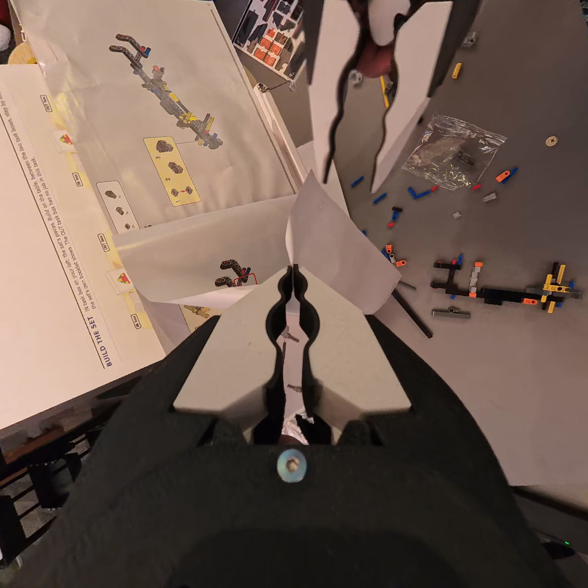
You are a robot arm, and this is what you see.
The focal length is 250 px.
camera to the grey beam near [450, 313] distance pls
(Unit: inches) No need to be exact. Answer: 16
Between the spot at [330, 38] and the open instruction booklet near [159, 111], which is further from where the shot was taken? Answer: open instruction booklet near [159, 111]
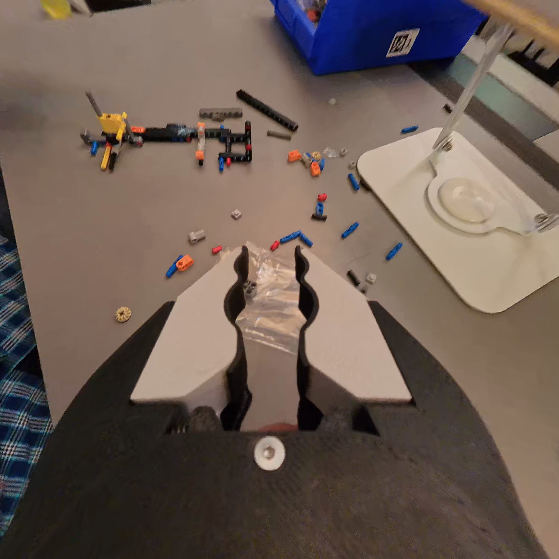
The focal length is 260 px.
camera to the plastic bag near [271, 296] distance pls
(Unit: inches) No need to be exact. Answer: 10
Between the spot at [240, 419] and the spot at [275, 199], which is further from where the shot was taken? Answer: spot at [275, 199]
